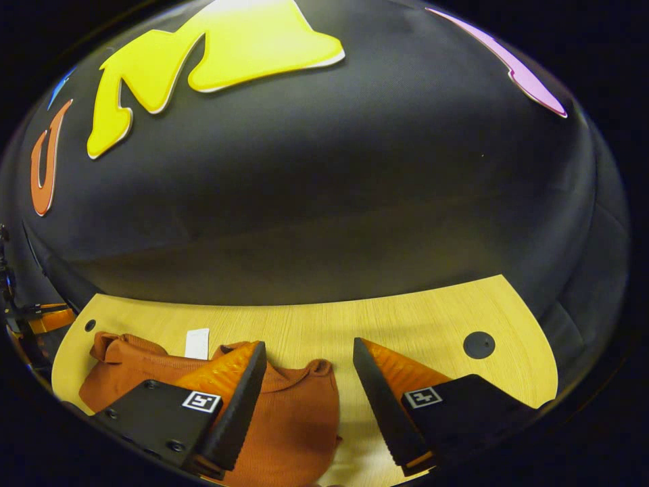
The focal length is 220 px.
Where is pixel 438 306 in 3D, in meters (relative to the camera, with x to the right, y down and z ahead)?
(0.186, 0.113, 0.302)

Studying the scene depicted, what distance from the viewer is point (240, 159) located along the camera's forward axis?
0.180 m

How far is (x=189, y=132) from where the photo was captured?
0.156 metres

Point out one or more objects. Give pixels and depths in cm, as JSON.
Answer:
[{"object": "garment", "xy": [293, 406], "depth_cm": 18.4}]

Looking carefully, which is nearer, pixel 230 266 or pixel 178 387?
pixel 178 387

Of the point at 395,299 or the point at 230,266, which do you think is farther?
the point at 395,299

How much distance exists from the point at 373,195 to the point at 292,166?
0.287 feet

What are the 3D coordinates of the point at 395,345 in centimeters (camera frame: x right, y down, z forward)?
(9.9, 15.5, 25.5)

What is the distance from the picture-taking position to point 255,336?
0.962 ft

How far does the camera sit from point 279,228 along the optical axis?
0.235m

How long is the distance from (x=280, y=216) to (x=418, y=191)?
151 millimetres

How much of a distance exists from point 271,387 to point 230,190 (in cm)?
26.8

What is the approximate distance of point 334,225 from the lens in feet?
0.775

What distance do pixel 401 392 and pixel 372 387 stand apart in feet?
0.081

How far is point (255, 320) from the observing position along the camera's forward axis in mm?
322

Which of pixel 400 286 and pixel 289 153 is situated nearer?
pixel 289 153

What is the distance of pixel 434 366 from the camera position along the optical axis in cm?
21.1

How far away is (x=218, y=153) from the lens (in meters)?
0.174
